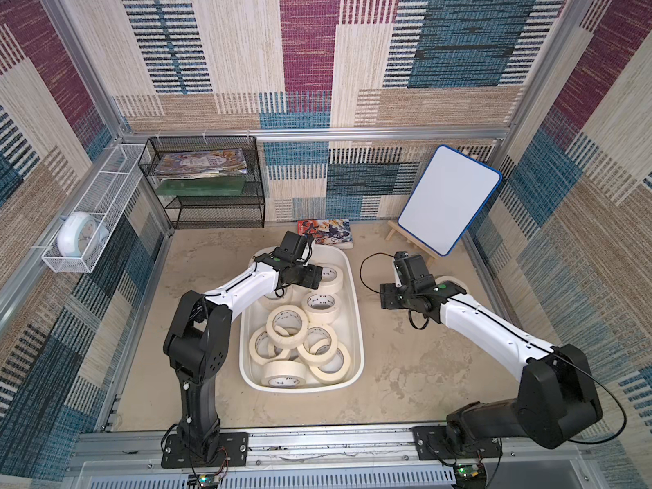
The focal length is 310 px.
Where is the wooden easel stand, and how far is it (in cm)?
(394, 227), 111.6 cm
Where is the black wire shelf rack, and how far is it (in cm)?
(213, 179), 82.8 cm
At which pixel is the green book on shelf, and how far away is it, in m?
(224, 185), 1.041 m
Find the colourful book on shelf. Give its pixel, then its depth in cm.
(223, 161), 87.8 cm
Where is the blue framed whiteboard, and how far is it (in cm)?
(452, 186), 87.7 cm
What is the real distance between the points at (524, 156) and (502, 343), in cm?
71.4
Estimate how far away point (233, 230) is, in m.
1.220
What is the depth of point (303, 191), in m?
1.170
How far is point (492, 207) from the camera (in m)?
1.106
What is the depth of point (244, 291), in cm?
58.7
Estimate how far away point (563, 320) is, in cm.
80.7
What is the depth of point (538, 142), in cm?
87.9
